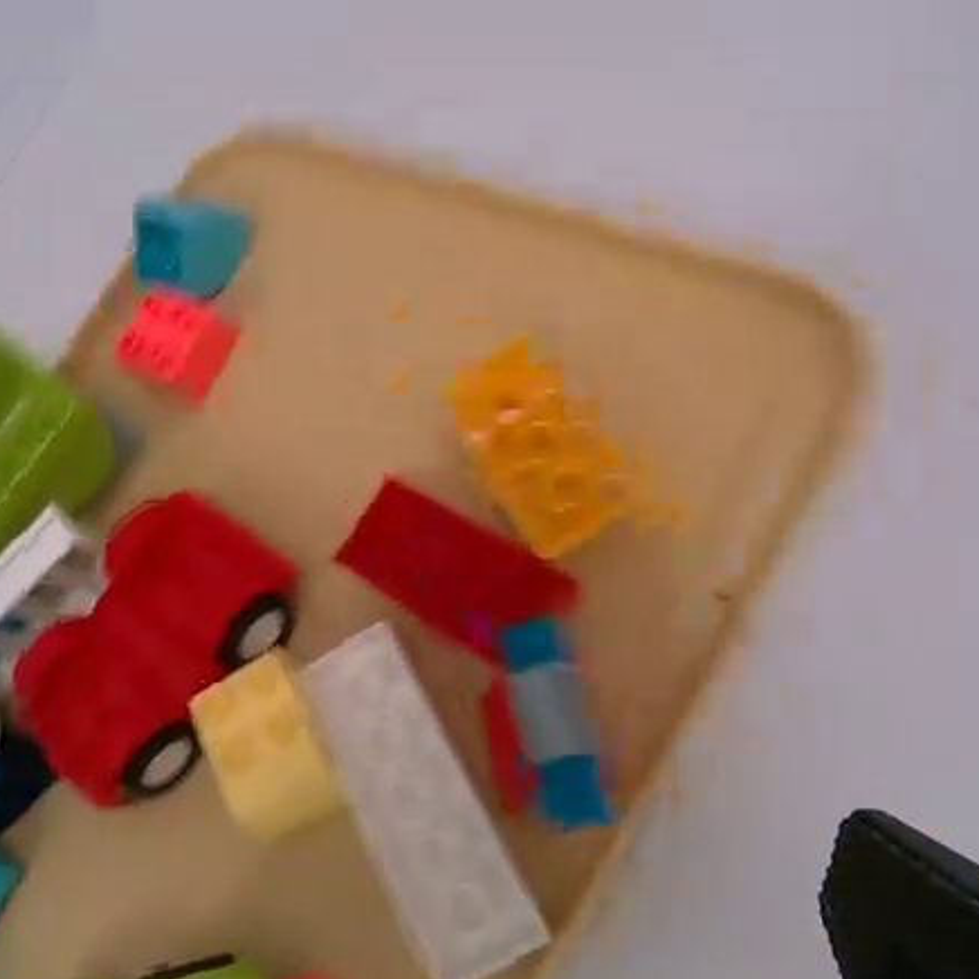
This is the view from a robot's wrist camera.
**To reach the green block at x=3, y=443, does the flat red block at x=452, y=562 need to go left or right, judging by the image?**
Left

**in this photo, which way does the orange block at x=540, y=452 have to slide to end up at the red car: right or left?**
Left

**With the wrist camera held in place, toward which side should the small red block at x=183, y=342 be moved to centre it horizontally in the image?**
Right

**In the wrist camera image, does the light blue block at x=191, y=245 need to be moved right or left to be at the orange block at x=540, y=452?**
Right

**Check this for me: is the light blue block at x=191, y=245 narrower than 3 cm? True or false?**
False

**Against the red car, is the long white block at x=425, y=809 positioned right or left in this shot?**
Right

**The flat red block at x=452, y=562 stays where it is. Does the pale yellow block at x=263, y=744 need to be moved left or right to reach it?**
Right

